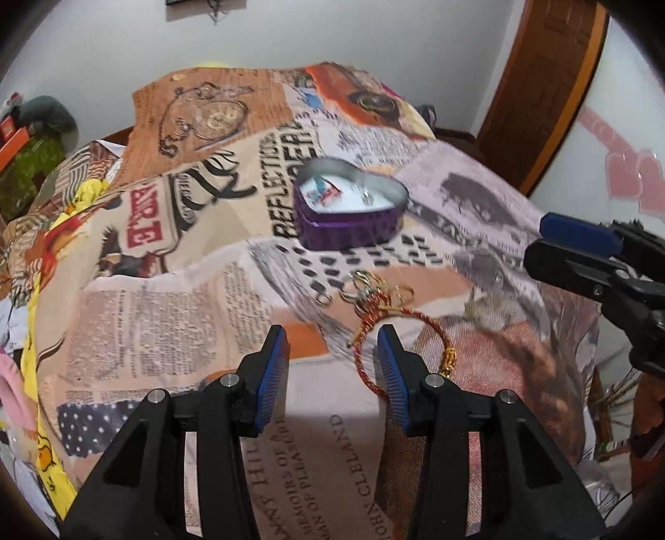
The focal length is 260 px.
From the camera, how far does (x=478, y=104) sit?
1.594m

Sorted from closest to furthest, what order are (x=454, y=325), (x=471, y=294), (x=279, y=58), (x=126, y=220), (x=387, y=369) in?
(x=387, y=369), (x=454, y=325), (x=471, y=294), (x=126, y=220), (x=279, y=58)

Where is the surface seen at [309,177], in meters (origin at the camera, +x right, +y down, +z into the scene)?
(-0.021, -0.082, 0.222)

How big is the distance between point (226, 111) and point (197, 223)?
1.378 feet

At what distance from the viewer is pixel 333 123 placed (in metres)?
0.431

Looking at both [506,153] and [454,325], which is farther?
[506,153]

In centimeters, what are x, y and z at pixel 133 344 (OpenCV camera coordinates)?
(-13.8, 5.3, 13.0)

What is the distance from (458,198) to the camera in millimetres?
265

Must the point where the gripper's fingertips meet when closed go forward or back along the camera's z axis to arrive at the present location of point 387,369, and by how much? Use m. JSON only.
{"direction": "back", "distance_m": 0.036}

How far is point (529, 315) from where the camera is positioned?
0.503 ft

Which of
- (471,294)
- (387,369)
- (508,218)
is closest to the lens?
(387,369)

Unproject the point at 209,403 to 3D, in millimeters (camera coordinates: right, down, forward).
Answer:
(-38, 42, 64)

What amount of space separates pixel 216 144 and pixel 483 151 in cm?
216.3

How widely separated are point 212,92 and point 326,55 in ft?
3.377

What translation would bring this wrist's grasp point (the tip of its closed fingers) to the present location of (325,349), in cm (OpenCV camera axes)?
(-0.4, 1.1, 0.7)

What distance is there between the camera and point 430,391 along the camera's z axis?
0.233ft

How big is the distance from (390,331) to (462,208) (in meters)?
0.210

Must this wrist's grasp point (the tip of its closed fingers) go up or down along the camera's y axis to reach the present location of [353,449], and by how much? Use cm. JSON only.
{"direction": "down", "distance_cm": 5.2}

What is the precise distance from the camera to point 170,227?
0.214 meters

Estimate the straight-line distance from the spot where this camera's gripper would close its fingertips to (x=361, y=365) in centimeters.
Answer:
2.4

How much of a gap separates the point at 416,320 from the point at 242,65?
1.493 meters

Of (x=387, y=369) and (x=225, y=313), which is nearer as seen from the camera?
(x=387, y=369)

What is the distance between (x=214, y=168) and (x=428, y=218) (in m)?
0.262

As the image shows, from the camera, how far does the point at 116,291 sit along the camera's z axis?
0.486 ft

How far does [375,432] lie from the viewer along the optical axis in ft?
0.336

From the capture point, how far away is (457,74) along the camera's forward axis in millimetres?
1317

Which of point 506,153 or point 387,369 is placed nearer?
point 387,369
